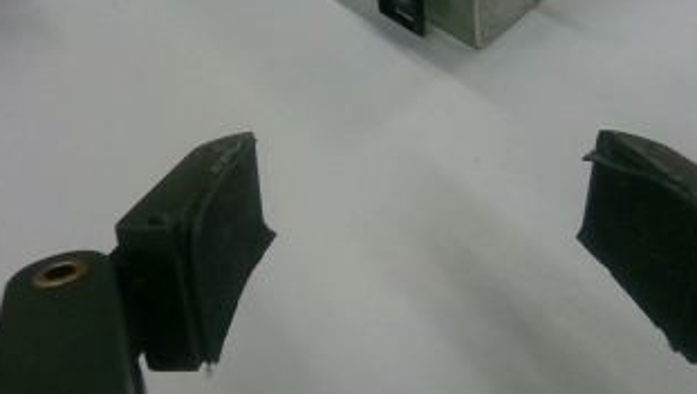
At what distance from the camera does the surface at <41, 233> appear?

About 215 millimeters from the camera.

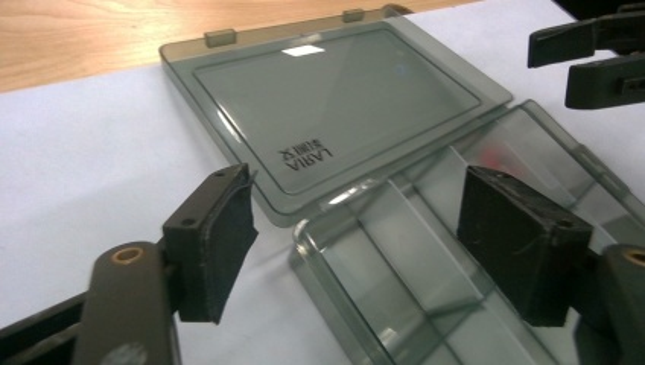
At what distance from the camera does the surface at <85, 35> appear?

About 223 millimeters from the camera.

